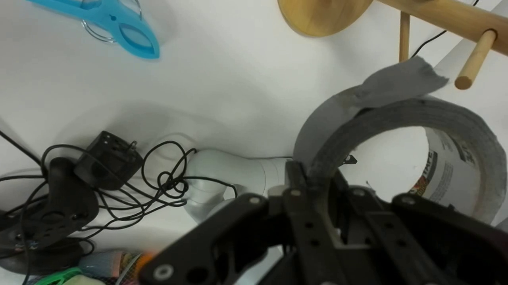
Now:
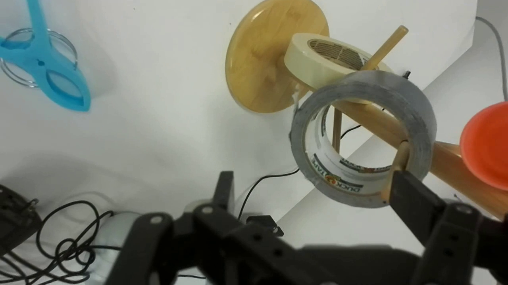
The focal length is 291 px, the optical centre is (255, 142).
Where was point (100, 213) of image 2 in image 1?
[185, 151]
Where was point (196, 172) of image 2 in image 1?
[262, 107]
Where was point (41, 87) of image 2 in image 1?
[118, 41]
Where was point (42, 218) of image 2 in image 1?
[142, 157]
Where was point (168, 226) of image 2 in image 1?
on the gripper
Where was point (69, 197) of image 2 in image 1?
[159, 139]
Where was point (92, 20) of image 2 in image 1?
out of view
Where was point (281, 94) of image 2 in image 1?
[339, 11]
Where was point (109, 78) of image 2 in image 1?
[170, 24]
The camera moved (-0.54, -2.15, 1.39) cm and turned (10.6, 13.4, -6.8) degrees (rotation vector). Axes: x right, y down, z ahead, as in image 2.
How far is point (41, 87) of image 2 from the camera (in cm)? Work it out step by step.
In image 1: (118, 41)
Lens distortion: small
Corrected for the turn = (118, 41) rotated by (-10.6, -13.4, 6.8) degrees = (46, 68)
Disparity in y = 68 − 87 = -19 px
Pixels from centre = 68 − 142 = -74 px
Depth = (focal length × move down − pixels from centre × move ahead) / disparity = (291 × (-2.15) − (-74) × 1.39) / (-19) = (-625.65 − (-102.86)) / (-19) = -522.79 / (-19) = 27.5 cm
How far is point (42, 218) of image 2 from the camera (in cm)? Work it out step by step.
In image 1: (142, 157)
Lens distortion: small
Corrected for the turn = (142, 157) rotated by (-10.6, -13.4, 6.8) degrees = (45, 198)
Disparity in y = 198 − 218 = -20 px
Pixels from centre = 198 − 142 = 56 px
Depth = (focal length × move down − pixels from centre × move ahead) / disparity = (291 × (-2.15) − 56 × 1.39) / (-20) = (-625.65 − 77.84) / (-20) = -703.49 / (-20) = 35.2 cm
